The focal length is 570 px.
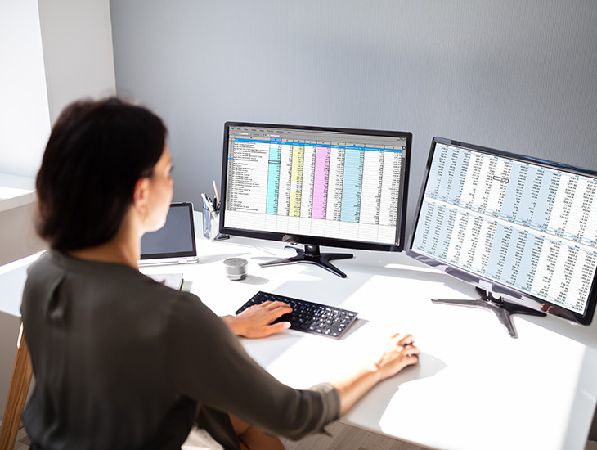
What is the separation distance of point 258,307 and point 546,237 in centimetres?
76

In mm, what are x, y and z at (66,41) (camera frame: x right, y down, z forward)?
(-971, -769, 2393)

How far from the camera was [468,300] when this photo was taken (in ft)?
5.36

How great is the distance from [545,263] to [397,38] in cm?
102

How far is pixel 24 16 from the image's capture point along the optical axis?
2.27 meters

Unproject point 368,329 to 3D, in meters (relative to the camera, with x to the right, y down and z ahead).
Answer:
(0.18, 0.27, 1.48)

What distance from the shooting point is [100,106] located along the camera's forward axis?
93cm

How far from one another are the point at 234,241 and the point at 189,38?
956mm

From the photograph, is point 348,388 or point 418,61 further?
point 418,61

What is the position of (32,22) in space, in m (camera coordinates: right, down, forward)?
(-1.05, -0.80, 2.26)

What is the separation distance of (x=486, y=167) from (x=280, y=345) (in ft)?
2.41

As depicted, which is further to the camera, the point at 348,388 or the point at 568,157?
the point at 568,157

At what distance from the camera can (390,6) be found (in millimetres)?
2045

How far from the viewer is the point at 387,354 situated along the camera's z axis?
128 cm

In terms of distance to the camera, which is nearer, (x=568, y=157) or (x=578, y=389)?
(x=578, y=389)

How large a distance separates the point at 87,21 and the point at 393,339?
1.98 m

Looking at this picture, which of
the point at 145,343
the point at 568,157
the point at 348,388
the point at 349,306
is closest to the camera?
the point at 145,343

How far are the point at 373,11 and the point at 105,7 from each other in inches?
49.4

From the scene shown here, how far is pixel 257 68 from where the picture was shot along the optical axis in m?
2.35

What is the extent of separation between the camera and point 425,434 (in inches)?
43.2

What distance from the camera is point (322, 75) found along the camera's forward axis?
2.24m

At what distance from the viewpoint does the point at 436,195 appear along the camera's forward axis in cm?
168

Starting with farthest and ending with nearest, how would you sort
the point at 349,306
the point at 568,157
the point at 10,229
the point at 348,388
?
the point at 10,229
the point at 568,157
the point at 349,306
the point at 348,388
